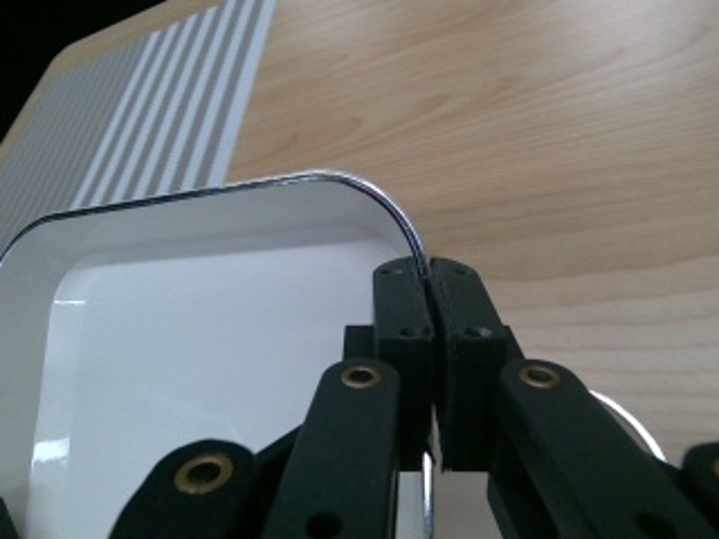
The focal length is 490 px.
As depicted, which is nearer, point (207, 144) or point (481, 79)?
point (481, 79)

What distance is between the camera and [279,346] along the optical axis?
0.419 feet

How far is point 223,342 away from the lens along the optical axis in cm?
13.8

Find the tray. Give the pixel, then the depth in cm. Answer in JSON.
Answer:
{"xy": [165, 326], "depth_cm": 15.4}

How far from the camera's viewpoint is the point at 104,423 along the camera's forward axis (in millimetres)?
152

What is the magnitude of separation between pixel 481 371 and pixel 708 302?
126mm

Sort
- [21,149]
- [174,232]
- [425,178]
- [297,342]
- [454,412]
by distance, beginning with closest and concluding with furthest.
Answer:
1. [454,412]
2. [297,342]
3. [174,232]
4. [425,178]
5. [21,149]

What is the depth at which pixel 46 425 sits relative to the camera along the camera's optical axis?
0.531 feet

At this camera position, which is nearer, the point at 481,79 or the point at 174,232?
the point at 174,232

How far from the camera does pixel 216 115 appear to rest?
1.138ft

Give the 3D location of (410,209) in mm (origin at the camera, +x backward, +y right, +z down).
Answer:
(-229, 24, -28)

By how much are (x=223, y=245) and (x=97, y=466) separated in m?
0.075

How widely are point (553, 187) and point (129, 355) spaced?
171mm

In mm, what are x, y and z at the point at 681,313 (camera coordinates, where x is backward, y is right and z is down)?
(-156, 106, 14)

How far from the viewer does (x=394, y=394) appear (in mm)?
63

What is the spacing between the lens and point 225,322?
0.140 metres

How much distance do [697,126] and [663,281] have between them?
0.069m

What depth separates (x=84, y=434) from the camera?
0.154m
